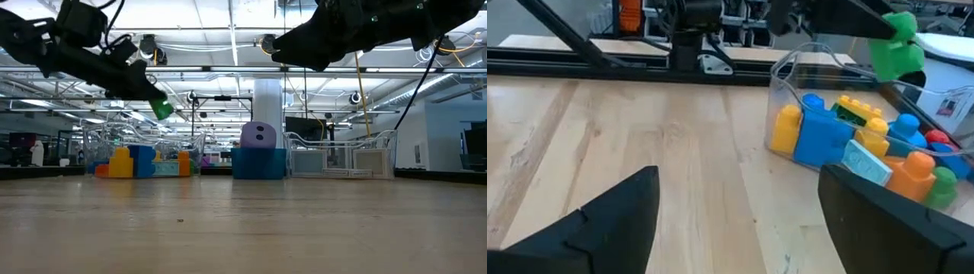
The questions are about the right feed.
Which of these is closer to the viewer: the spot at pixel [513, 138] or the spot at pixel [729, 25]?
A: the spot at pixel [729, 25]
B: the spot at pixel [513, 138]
B: the spot at pixel [513, 138]
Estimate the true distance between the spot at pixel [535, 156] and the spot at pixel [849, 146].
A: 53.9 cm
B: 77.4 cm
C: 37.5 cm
C: 37.5 cm
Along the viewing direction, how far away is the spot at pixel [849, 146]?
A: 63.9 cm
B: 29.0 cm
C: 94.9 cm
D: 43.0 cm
D: 43.0 cm
